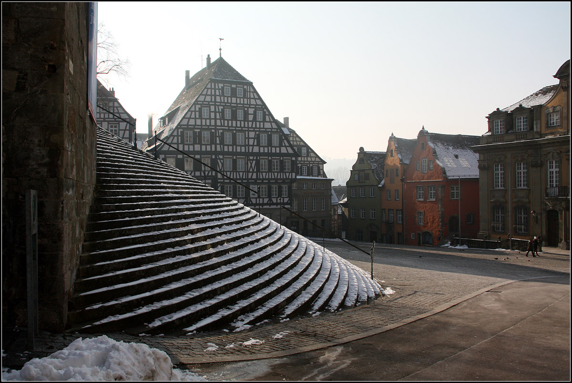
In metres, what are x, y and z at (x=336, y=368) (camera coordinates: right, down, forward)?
(0.66, 2.31, 5.32)

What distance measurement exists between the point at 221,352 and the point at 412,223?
125ft

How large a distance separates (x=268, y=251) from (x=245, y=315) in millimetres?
3487

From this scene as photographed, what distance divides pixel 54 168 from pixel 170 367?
2.97m

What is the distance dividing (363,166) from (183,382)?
45651 millimetres

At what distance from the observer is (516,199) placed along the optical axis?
101ft

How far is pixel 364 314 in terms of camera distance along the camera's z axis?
9.01 metres

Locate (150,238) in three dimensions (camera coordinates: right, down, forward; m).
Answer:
(-2.55, 0.88, 7.71)

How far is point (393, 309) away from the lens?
9695 millimetres

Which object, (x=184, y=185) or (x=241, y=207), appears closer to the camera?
(x=184, y=185)

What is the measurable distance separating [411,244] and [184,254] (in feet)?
120

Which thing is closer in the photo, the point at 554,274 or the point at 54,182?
the point at 54,182

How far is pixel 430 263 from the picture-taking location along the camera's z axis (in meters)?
21.6

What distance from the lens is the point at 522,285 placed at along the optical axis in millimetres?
14141

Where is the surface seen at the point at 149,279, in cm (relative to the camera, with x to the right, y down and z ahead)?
(-222, 144, 666)

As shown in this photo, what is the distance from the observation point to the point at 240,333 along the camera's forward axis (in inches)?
256

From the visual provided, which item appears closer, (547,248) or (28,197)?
(28,197)

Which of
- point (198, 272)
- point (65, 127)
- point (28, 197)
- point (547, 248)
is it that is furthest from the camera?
point (547, 248)

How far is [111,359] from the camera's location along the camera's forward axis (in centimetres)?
377

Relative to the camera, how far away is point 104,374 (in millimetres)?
3633

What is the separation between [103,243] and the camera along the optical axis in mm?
6832

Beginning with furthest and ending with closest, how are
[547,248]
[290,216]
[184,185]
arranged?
[290,216], [547,248], [184,185]

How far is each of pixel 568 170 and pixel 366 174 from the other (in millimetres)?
23058
